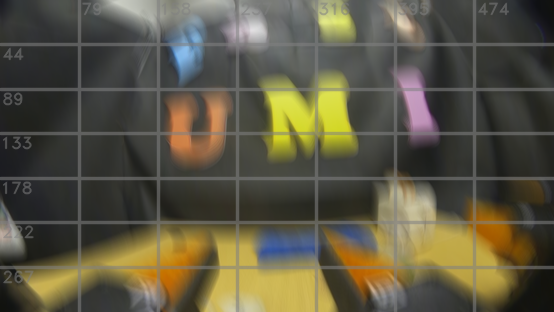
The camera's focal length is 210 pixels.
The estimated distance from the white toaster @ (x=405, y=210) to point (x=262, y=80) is 71.6cm.
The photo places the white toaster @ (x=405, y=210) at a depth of 43.0cm.
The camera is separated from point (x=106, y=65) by 68.9cm.
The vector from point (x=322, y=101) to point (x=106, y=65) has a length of 106.2cm.
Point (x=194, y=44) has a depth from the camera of 86.1cm.
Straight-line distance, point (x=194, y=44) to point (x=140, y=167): 73.2cm.
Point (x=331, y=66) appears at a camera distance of 74.6cm.
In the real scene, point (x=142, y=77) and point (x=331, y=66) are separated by 93.7cm, point to point.
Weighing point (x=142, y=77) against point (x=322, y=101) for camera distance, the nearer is point (x=322, y=101).
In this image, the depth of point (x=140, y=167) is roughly 79.3cm.
